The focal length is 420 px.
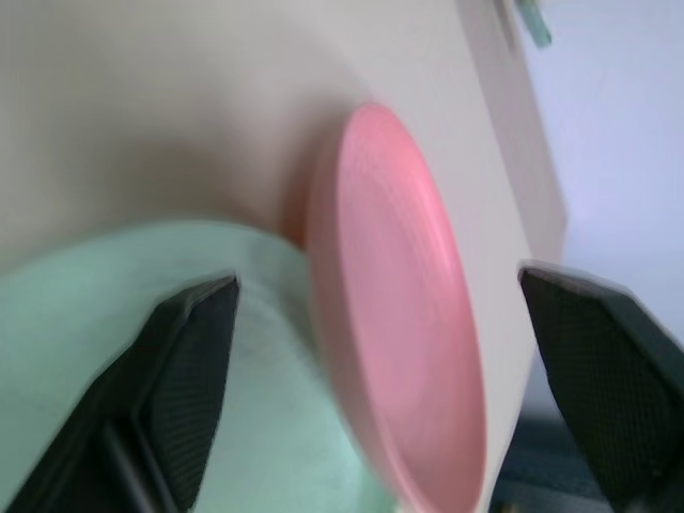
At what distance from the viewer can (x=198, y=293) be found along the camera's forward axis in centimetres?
8.1

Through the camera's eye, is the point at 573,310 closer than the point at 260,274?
Yes

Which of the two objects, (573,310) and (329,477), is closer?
(573,310)

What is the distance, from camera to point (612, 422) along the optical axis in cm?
7.1

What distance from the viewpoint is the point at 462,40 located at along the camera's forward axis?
0.421m

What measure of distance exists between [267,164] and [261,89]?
0.116 feet

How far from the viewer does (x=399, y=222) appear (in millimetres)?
247

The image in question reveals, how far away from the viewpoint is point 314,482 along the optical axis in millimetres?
180

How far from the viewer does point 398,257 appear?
9.65 inches

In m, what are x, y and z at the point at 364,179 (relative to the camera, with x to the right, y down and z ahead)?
(0.014, -0.039, 0.213)

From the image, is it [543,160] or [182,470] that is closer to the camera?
[182,470]

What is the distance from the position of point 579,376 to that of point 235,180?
137mm

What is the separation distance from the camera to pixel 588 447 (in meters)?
0.078

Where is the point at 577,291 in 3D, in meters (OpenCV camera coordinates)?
(0.045, 0.007, 0.078)

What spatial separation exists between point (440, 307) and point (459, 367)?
0.038 meters

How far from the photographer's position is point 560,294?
0.084 metres

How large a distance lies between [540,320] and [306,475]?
5.05 inches

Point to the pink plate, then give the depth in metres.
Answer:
(405,299), 0.245 metres
